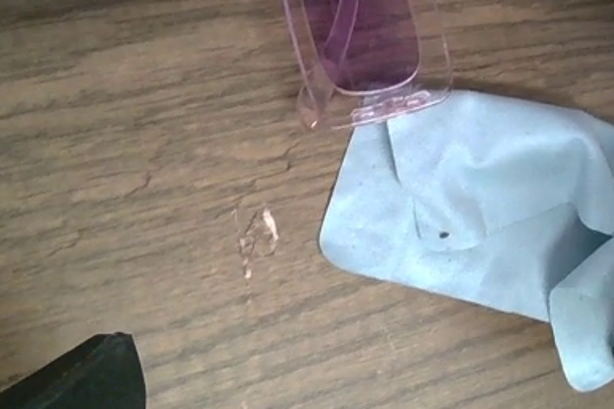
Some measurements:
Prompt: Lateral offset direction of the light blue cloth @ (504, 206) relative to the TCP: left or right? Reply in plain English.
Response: With the gripper as reference, the light blue cloth @ (504, 206) sits to the right.

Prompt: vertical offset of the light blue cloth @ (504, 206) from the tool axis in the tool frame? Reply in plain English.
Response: The up/down offset of the light blue cloth @ (504, 206) from the tool axis, in the gripper's frame, is 0.050 metres down.

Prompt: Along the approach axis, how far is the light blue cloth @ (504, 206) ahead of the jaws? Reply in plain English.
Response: Along the tool axis, the light blue cloth @ (504, 206) sits beyond the tool tip by 0.131 metres.

